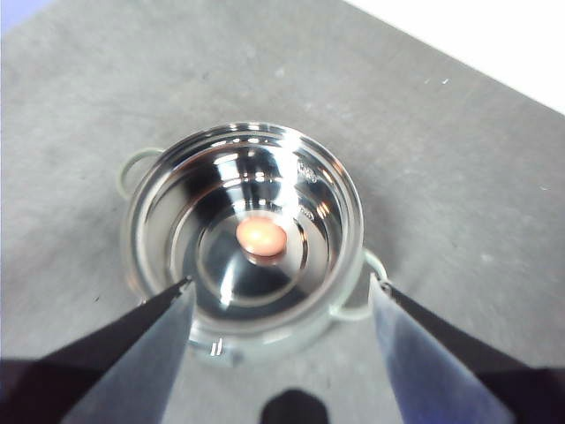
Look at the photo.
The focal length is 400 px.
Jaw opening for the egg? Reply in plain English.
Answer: The egg measures 55 mm across.
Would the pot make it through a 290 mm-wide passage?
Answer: Yes.
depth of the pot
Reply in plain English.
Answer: The depth at the pot is 452 mm.
